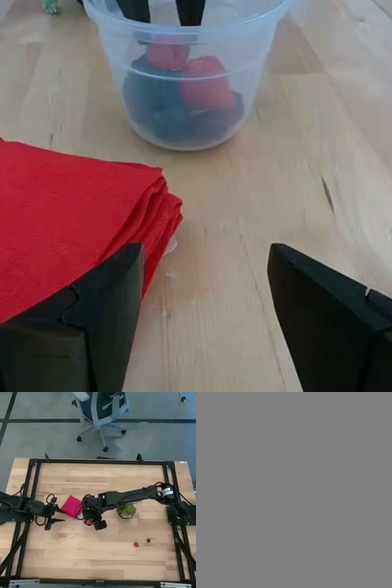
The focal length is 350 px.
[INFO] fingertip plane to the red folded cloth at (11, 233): 37 mm.
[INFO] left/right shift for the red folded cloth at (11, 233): Left by 80 mm.
